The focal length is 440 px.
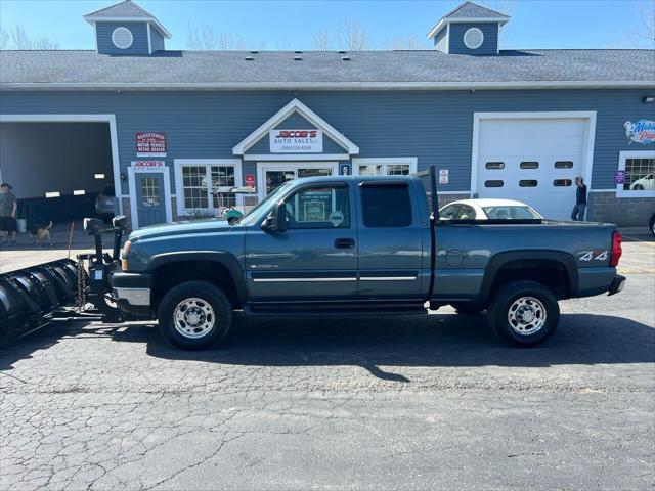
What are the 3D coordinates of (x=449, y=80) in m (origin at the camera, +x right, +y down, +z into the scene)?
(4.20, -5.67, 15.01)

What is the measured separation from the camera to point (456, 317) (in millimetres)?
6371

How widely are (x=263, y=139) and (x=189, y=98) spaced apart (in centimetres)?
289

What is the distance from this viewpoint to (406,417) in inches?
140

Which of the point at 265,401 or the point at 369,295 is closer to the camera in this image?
the point at 265,401

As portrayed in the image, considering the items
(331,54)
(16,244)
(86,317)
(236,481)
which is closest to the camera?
(236,481)

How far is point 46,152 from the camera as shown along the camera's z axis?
63.1ft

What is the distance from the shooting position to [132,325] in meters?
5.95

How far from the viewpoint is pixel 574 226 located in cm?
510

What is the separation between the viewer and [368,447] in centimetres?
315

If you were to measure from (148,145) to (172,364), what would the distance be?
12.2 m

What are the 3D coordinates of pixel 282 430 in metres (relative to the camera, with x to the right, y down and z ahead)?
(-0.34, 1.43, 3.38)

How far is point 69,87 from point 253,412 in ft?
48.8

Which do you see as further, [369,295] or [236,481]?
[369,295]

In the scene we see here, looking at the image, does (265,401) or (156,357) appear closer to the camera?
(265,401)

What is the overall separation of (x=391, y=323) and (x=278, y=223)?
2.32 metres

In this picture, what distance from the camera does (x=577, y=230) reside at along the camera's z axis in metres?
5.04

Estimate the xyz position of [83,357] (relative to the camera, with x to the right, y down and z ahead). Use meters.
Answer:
(-2.69, 1.23, 4.82)

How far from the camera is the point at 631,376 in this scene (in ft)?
14.2

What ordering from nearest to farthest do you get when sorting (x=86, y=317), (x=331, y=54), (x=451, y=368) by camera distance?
(x=451, y=368) < (x=86, y=317) < (x=331, y=54)

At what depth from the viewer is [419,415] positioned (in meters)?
3.59

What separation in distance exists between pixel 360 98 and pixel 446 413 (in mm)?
13232

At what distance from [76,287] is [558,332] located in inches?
257
